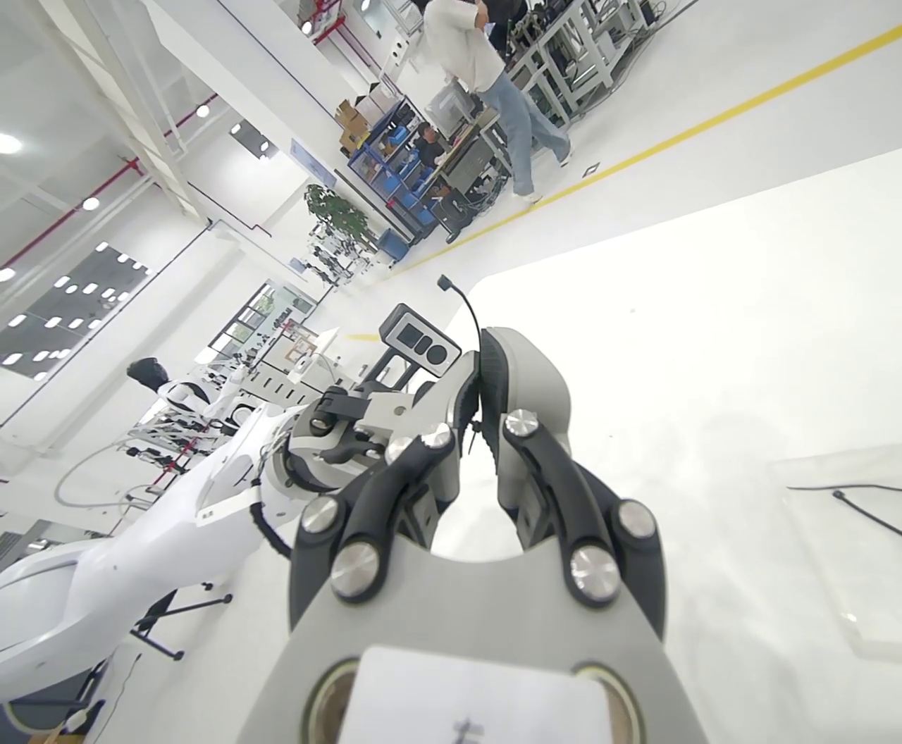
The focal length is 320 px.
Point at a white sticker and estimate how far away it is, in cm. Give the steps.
Position in the image: (409, 696)
Edge pixels: (351, 695), (604, 695)
Apparent size = 604 - 351 = 253 px
Actual size: about 3.6 cm
Distance from the camera = focal length * actual size / apparent size = 320 * 3.6 / 253 = 4.6 cm
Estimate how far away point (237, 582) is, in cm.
245.5
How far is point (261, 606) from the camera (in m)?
2.037
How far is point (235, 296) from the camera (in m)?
5.424
